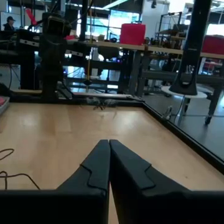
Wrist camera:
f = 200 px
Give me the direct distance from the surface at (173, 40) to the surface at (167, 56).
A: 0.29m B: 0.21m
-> B
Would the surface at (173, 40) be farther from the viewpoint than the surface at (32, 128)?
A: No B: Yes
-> B
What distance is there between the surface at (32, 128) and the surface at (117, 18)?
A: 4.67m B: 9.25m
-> A
